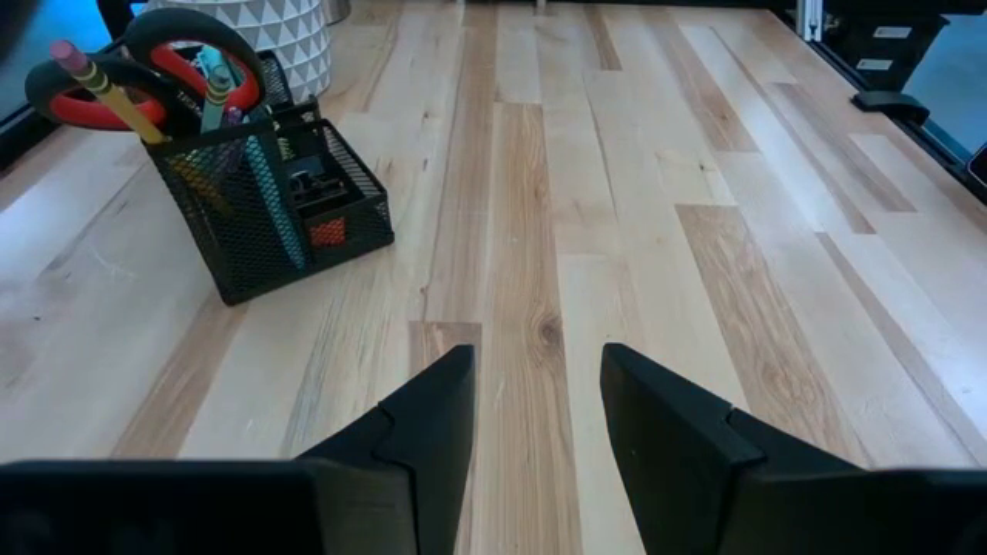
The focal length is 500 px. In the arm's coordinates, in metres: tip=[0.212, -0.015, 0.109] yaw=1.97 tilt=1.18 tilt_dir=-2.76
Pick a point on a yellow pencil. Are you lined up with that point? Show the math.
Yellow pencil: pixel (114, 105)
Spot straight below the gripper: below the image
Error right in the image ≈ -0.146 m
Error up in the image ≈ 0.101 m
Image right, in the arm's axes = (cos(yaw), sin(yaw)) = (cos(1.97), sin(1.97)) = (-0.389, 0.921)
Image up, in the arm's axes = (-sin(yaw), cos(yaw)) = (-0.921, -0.389)
Move = error right · image right + error up · image up = -0.146 · (-0.389, 0.921) + 0.101 · (-0.921, -0.389) = (-0.036, -0.174) m
Goal = tip + move = (0.212, -0.015) + (-0.036, -0.174) = (0.176, -0.189) m
Distance to move = √((-0.036)² + (-0.174)²) = 0.178 m
Lined up (within 0.02 m)? 0.178 ≥ 0.02, so no
